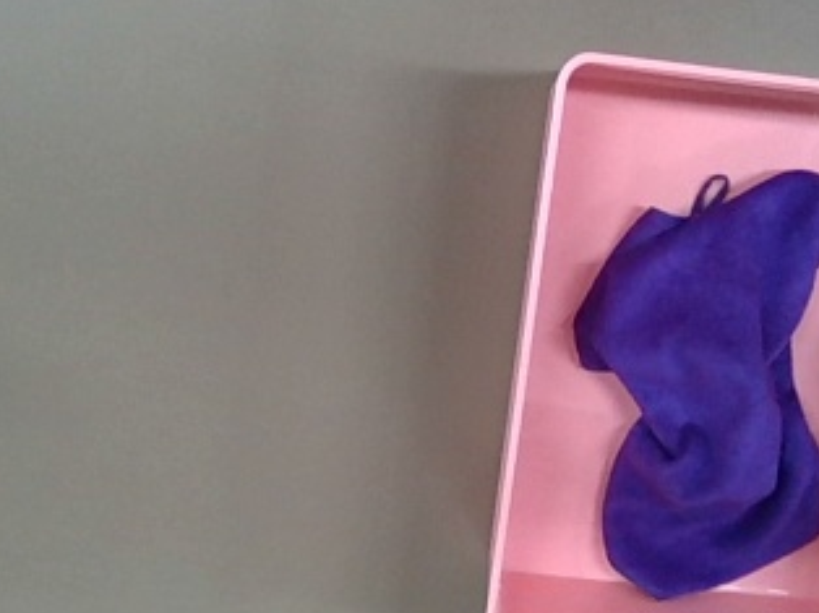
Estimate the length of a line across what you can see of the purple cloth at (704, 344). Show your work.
Physical span ≈ 25.1 cm
Endpoints: (685, 595), (717, 179)
Apparent span = √((717 - 685)² + (595 - 179)²) = 417 px
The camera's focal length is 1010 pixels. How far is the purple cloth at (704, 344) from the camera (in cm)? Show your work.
Depth = focal length · physical span / apparent span = 1010 · 25.1 / 417 = 60.8 cm
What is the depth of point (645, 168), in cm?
56.5
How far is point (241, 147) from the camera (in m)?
0.562
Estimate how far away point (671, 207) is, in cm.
57.0
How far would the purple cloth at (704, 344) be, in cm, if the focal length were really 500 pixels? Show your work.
Depth = focal length · physical span / apparent span = 500 · 25.1 / 417 = 30.1 cm
